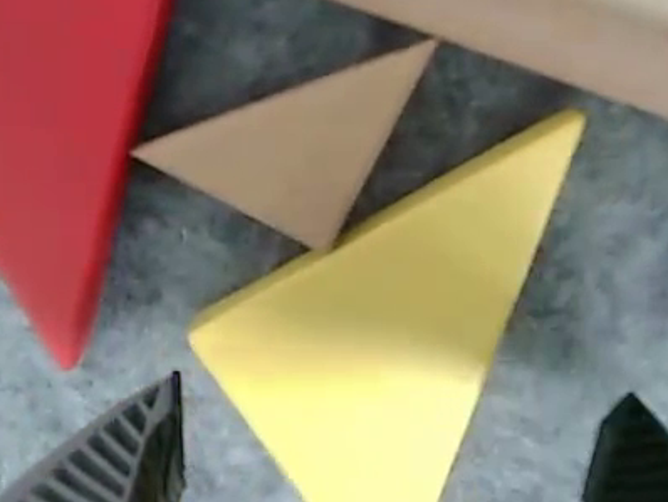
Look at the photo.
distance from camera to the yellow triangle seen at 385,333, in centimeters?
13.0 cm, roughly.
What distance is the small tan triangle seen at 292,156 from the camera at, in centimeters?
The depth is 12.2 cm.
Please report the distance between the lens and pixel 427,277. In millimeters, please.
126 mm from the camera.
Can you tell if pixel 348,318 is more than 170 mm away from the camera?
no
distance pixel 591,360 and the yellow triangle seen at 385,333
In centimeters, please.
Looks like 3.7 cm.
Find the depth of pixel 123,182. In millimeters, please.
129 mm, roughly.
